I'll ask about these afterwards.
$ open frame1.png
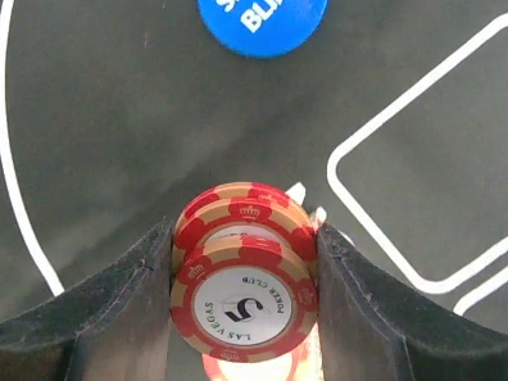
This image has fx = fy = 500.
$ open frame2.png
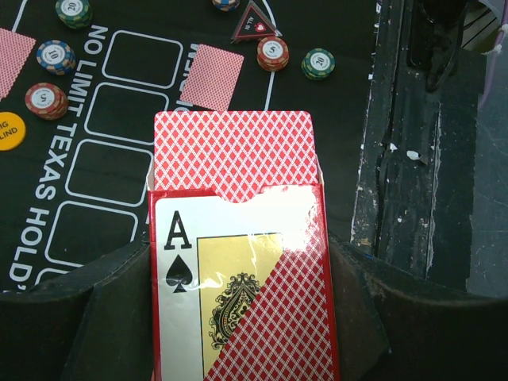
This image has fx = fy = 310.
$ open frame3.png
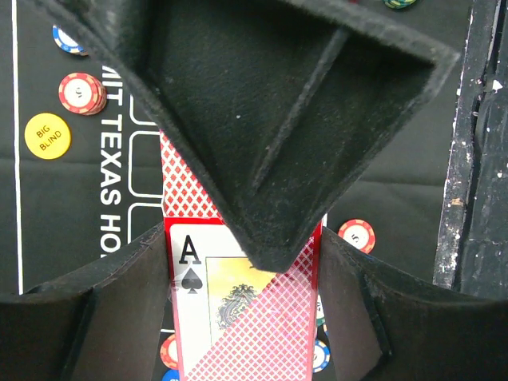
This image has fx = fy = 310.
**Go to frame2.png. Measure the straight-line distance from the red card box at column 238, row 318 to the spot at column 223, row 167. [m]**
0.054 m

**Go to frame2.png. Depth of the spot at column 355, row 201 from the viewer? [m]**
0.392 m

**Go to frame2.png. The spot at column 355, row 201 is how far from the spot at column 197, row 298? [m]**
0.358 m

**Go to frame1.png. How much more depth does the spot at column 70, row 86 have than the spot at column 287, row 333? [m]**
0.066 m

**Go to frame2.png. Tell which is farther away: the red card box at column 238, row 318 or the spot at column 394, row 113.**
the spot at column 394, row 113

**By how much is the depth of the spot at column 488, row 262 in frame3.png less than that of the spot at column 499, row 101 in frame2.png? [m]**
0.076 m

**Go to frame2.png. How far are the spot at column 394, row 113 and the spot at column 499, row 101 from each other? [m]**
0.160 m

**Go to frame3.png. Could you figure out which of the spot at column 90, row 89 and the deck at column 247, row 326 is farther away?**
the spot at column 90, row 89

